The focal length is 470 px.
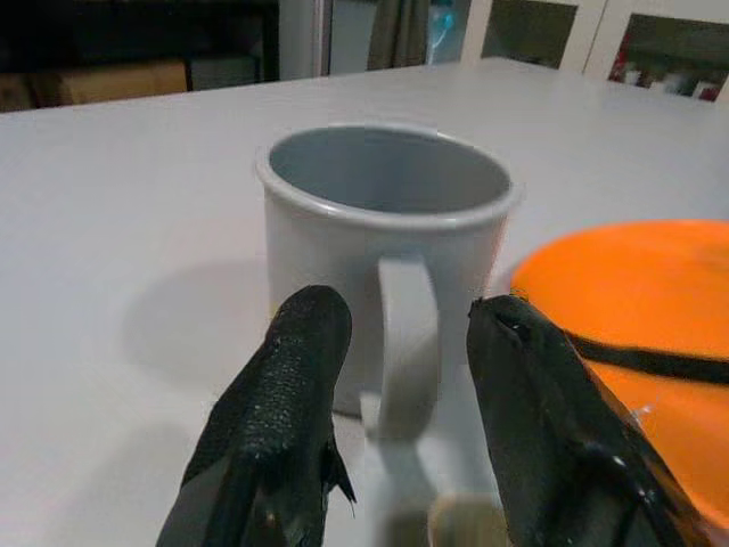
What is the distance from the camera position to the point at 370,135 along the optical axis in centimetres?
18.7

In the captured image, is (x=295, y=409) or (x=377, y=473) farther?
(x=377, y=473)

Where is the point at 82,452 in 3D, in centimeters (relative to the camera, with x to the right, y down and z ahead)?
(-8.8, 5.4, 14.2)

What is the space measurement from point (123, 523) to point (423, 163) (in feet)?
0.514

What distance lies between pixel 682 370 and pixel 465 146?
4.97 inches

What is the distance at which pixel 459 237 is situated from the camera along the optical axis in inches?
5.01

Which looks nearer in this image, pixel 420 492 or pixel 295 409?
pixel 295 409

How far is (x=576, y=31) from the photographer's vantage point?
103.1cm

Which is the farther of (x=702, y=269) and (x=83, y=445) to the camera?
(x=702, y=269)

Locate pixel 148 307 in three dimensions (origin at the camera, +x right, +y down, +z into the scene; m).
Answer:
(-0.095, 0.013, 0.200)

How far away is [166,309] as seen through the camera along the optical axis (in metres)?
0.200

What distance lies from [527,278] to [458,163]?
0.237ft

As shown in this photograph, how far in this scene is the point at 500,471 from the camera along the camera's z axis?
7.7 cm

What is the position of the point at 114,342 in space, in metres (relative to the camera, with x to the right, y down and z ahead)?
(-0.100, 0.026, 0.182)

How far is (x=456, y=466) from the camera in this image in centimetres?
14.8

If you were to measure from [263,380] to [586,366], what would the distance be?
48 millimetres

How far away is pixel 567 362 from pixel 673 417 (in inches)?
5.41

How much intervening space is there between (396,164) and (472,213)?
0.069 meters

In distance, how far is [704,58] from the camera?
0.921 meters

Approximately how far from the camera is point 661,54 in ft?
3.167

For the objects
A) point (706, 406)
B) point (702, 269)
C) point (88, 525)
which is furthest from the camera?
point (702, 269)

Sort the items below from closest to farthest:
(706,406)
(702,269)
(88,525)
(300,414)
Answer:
(300,414), (88,525), (706,406), (702,269)

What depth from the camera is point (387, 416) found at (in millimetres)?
118
